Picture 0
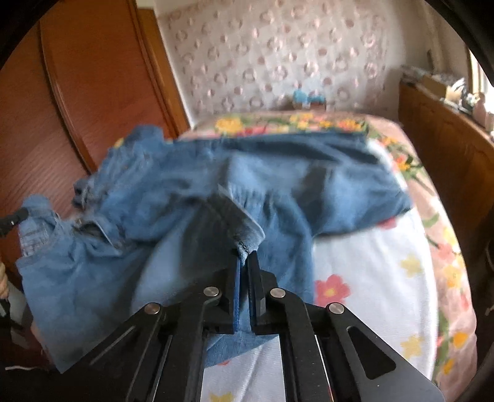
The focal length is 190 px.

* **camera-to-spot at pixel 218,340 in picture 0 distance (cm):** 11.3
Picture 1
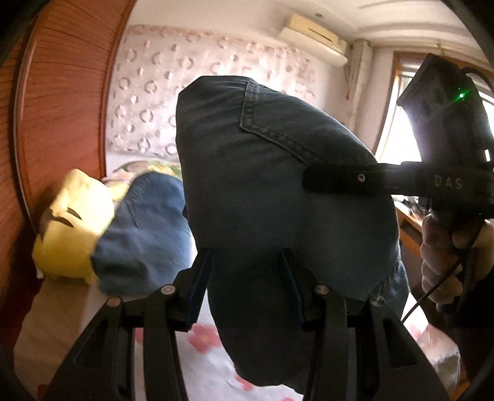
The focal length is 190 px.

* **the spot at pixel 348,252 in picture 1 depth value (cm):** 10.0
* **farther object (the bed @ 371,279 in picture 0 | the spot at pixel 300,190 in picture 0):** spot at pixel 300,190 in picture 0
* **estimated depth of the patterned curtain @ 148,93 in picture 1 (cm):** 150.7
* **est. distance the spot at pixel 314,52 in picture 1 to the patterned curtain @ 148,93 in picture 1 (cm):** 189.5
